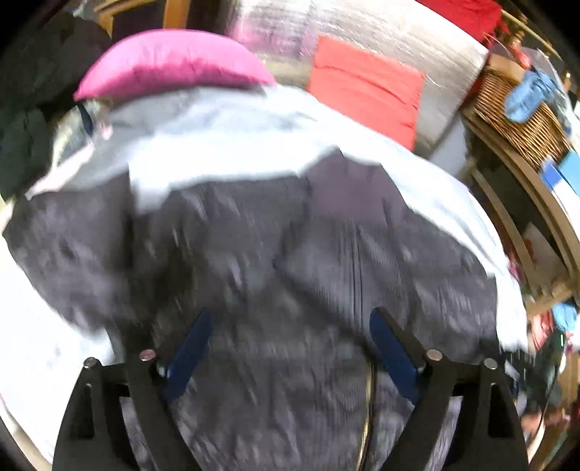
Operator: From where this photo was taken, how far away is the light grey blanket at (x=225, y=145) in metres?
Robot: The distance from the camera to the light grey blanket at (x=225, y=145) comes out to 0.349 m.
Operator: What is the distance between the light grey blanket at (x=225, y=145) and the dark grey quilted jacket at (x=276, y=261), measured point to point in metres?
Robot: In the real scene, the light grey blanket at (x=225, y=145) and the dark grey quilted jacket at (x=276, y=261) are separated by 0.247 m, point to point.
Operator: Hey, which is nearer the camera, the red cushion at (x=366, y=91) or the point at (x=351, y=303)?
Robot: Depth-wise, of the red cushion at (x=366, y=91) and the point at (x=351, y=303), the nearer is the point at (x=351, y=303).
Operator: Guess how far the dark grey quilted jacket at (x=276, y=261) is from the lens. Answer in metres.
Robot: The camera sees the dark grey quilted jacket at (x=276, y=261) at a depth of 0.232 m.
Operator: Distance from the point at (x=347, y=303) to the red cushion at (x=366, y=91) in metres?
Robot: From the red cushion at (x=366, y=91) to the point at (x=347, y=303) it is 0.672 m.
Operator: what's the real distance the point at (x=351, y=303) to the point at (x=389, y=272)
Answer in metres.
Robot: The distance from the point at (x=351, y=303) to the point at (x=389, y=272) is 0.072 m.
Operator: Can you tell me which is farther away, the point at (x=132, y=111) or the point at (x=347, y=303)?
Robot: Between the point at (x=132, y=111) and the point at (x=347, y=303), the one lying at greater depth is the point at (x=132, y=111).
